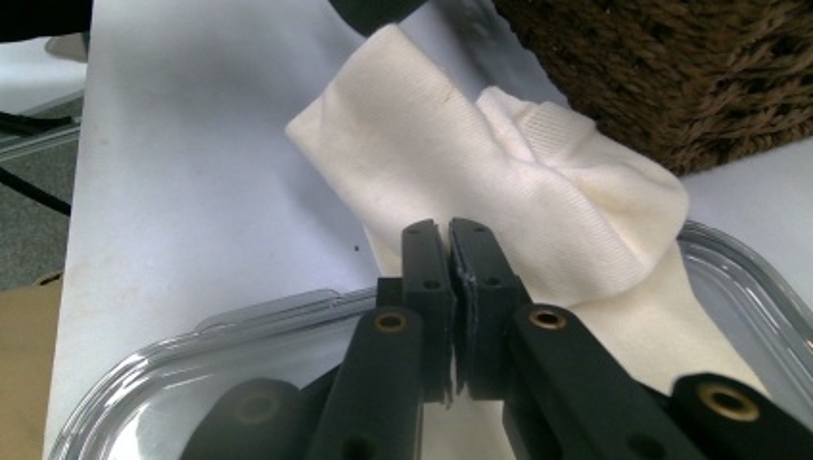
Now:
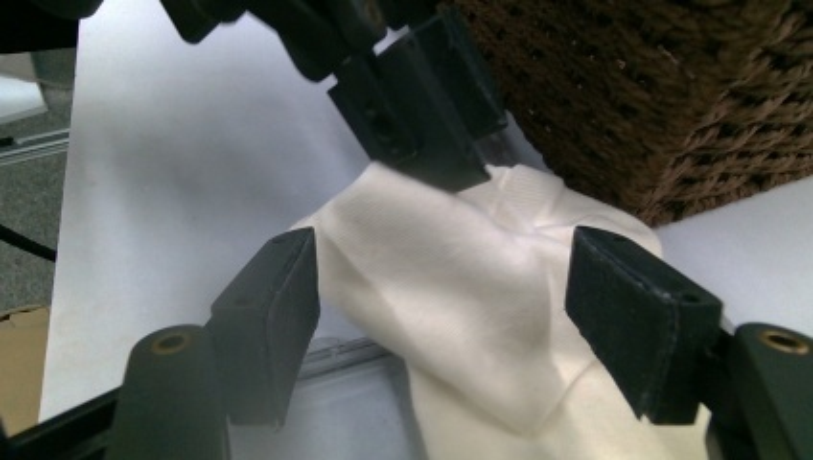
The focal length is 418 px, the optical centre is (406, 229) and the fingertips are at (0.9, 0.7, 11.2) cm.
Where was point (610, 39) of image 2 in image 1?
out of view
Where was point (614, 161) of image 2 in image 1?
[645, 95]
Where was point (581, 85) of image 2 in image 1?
[610, 10]
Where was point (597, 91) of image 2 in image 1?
[627, 13]
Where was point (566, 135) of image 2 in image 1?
[592, 70]
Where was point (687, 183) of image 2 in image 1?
[734, 116]
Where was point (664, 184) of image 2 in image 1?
[704, 117]
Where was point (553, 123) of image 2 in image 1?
[577, 58]
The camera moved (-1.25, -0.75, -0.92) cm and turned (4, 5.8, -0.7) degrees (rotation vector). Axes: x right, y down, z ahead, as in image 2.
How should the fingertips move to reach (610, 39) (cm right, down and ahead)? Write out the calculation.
In image 1: out of view, so can't triangulate
Depth ≈ 13.3 cm
Right of the camera = (x - centre x) · depth / focal length = (610 - 406) · 13.3 / 418 = 6.5 cm
Down from the camera = (y - centre y) · depth / focal length = (39 - 229) · 13.3 / 418 = -6.0 cm
From the fingertips = (right, down, depth) - fingertips = (6.5, -6.0, 13.3) - (0.9, 0.7, 11.2) = (5.6, -6.7, 2.1) cm
Would closing now pinch that exact spot? no
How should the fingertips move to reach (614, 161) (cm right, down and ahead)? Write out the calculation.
In image 1: (645, 95)
Lens distortion: small
Corrected for the turn = (645, 95) rotated by (-4, -5.8, 0.7) degrees = (589, 135)
Disparity in y = 135 - 161 = -26 px
Pixels from centre = 135 - 229 = -94 px
Depth = (focal length · move down - pixels from centre · move ahead) / disparity = (418 · (-0.75) - (-94) · (-0.92)) / (-26) = (-313.5 - 86.48) / (-26) = -399.98 / (-26) = 15.4 cm
Right of the camera = (x - centre x) · depth / focal length = (614 - 406) · 15.4 / 418 = 7.7 cm
Down from the camera = (y - centre y) · depth / focal length = (161 - 229) · 15.4 / 418 = -2.5 cm
From the fingertips = (right, down, depth) - fingertips = (7.7, -2.5, 15.4) - (0.9, 0.7, 11.2) = (6.8, -3.2, 4.2) cm
Would closing now pinch that exact spot? no
